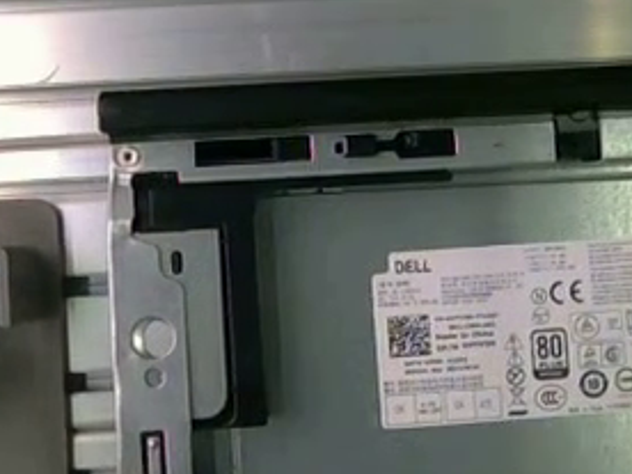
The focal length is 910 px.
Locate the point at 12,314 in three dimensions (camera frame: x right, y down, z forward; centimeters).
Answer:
(-11.1, 2.8, 32.9)

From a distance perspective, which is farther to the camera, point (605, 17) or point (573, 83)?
point (605, 17)

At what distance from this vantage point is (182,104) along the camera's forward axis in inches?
8.05

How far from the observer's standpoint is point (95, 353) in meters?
0.370

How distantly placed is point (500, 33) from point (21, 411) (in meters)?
0.252

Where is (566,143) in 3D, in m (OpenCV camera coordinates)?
(0.058, -0.022, 0.213)

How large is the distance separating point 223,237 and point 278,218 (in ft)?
0.054

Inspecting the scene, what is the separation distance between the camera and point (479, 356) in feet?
0.724

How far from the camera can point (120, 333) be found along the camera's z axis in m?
0.203

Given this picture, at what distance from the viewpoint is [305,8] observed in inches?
14.86

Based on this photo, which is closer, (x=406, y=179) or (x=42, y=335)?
(x=406, y=179)

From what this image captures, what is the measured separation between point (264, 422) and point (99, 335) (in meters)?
0.179

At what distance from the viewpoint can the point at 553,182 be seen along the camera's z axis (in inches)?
8.70

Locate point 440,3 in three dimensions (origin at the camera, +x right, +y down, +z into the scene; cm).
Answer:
(5.2, -9.8, 38.1)

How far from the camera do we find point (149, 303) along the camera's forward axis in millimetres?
203

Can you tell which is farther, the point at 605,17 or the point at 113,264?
the point at 605,17

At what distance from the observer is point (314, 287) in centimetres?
21.8

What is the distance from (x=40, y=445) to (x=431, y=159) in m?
0.231

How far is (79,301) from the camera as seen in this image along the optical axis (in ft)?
1.215

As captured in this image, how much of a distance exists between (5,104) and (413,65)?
0.559ft

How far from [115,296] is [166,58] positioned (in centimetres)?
19.3
